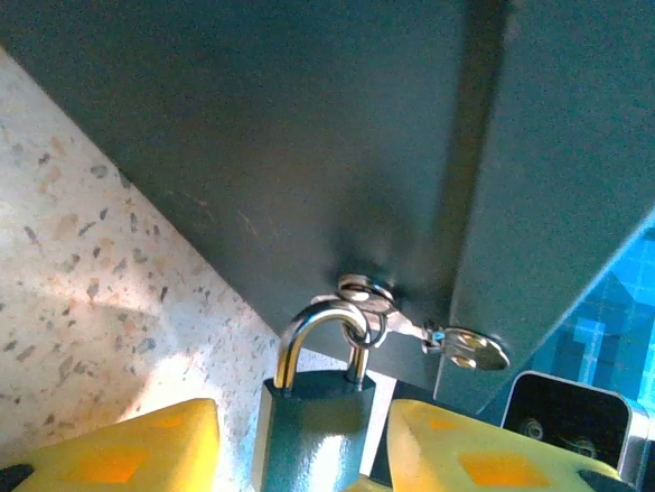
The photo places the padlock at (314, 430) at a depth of three inches.
